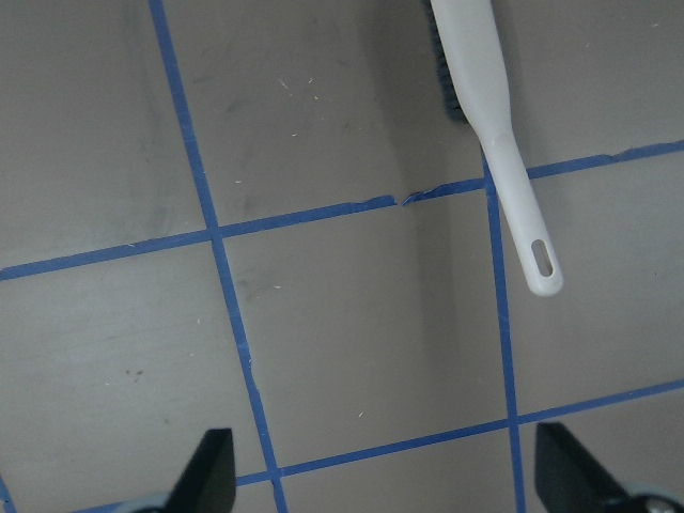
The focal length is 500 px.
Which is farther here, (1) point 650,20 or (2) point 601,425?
(2) point 601,425

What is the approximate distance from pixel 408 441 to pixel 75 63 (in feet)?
1.418

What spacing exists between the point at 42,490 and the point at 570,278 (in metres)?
0.524

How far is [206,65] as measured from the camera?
0.378 m

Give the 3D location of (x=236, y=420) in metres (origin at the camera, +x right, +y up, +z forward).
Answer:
(-0.098, -0.150, 0.457)

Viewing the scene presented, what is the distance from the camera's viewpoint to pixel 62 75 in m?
0.369

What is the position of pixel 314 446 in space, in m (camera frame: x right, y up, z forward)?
(-0.027, -0.179, 0.472)

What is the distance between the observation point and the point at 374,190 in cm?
41.5

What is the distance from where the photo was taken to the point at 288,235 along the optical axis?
41.8 cm

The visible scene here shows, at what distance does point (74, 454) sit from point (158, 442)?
76 mm

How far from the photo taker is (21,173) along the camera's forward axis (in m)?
0.384

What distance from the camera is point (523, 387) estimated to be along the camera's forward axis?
47.8cm

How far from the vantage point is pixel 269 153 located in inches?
15.71

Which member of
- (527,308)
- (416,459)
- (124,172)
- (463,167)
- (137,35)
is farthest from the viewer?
(416,459)

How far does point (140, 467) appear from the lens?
1.510ft

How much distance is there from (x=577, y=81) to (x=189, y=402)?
434 mm

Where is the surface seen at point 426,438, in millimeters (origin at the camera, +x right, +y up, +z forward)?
(81, -176, 482)

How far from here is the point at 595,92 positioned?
1.350 ft

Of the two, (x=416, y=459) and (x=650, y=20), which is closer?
(x=650, y=20)

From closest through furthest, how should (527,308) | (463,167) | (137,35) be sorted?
1. (137,35)
2. (463,167)
3. (527,308)

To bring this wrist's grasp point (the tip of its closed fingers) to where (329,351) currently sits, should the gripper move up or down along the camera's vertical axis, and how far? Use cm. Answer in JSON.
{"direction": "down", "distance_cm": 2.6}

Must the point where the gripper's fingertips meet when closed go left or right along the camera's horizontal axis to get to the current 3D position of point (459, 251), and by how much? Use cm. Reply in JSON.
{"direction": "right", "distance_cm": 9.0}

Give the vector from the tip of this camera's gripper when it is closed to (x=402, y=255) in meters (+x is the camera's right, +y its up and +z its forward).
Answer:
(0.039, 0.060, 0.272)

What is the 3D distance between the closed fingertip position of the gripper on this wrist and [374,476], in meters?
0.364

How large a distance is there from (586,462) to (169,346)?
378mm

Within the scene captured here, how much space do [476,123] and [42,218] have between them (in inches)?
13.55

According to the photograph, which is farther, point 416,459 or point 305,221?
point 416,459
